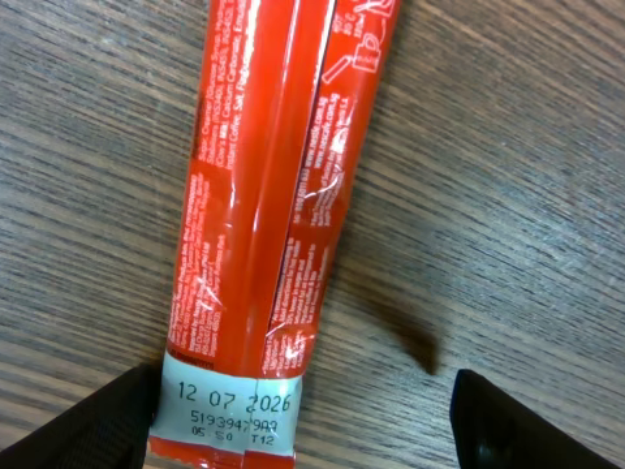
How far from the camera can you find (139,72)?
0.240ft

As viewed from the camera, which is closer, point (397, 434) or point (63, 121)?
point (63, 121)

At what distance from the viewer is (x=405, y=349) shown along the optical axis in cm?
9.9

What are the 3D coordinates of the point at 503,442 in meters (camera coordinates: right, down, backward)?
(0.032, 0.035, -0.072)

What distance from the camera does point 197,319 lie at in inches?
3.10

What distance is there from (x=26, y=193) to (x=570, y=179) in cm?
10.9

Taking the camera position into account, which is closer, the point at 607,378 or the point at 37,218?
the point at 37,218

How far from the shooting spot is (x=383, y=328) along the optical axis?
0.317ft

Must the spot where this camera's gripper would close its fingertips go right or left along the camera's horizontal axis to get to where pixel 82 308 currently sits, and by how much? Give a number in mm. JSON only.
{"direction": "left", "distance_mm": 46}

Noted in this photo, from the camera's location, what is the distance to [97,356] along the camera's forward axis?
0.302ft

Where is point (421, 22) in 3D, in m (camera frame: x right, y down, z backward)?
(0.019, -0.038, -0.075)

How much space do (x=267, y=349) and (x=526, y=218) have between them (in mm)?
61

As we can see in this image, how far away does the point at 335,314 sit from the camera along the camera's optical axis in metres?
0.094

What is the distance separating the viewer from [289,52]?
6.5cm

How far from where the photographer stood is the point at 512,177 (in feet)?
0.285

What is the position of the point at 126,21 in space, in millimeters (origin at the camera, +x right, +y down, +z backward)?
(-32, -36, -70)

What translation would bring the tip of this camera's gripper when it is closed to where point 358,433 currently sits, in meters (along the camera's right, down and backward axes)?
(0.014, 0.016, -0.012)

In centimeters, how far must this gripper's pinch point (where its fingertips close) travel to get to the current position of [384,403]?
2.3

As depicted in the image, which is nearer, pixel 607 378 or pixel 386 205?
pixel 386 205

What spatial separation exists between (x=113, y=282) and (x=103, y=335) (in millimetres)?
13

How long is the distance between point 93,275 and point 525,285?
9.4 cm

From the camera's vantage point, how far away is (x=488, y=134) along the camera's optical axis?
3.28 inches

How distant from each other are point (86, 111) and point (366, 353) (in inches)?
3.02

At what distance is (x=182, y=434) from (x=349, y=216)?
0.057 m
